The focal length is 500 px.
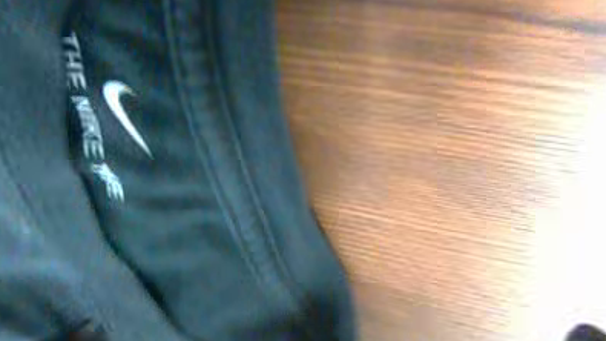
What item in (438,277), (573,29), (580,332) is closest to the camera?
(580,332)

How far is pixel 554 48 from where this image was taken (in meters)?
0.117

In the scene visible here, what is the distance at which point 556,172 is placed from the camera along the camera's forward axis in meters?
0.131

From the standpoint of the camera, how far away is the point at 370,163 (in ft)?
0.491

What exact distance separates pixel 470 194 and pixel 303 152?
0.052 meters

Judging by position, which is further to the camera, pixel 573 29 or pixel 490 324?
pixel 490 324

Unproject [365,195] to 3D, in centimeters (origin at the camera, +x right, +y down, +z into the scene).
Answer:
(2.0, 0.8, 15.5)

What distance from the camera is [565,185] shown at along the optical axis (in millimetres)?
131

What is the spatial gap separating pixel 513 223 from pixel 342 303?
6.6 cm

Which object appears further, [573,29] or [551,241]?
[551,241]

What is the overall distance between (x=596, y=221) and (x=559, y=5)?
61mm

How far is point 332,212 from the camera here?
163 millimetres

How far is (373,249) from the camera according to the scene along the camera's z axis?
164 mm

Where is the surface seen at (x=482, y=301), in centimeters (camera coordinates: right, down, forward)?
(5.8, 4.3, 15.8)

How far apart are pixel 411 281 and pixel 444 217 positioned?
0.094 ft

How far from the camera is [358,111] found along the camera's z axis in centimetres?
14.3

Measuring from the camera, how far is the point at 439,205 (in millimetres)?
148
